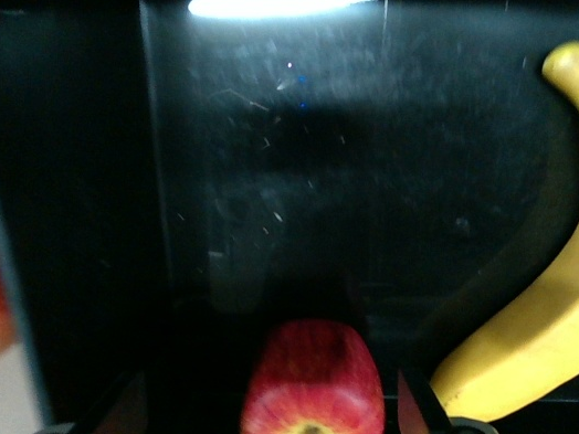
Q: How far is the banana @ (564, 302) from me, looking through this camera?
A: 0.193 meters
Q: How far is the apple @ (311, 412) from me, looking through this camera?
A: 0.177 meters
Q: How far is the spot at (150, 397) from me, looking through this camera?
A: 0.205 meters
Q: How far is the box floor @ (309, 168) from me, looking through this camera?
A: 0.205 meters
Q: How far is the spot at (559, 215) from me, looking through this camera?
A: 0.208 meters
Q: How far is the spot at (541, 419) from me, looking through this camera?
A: 0.237 meters
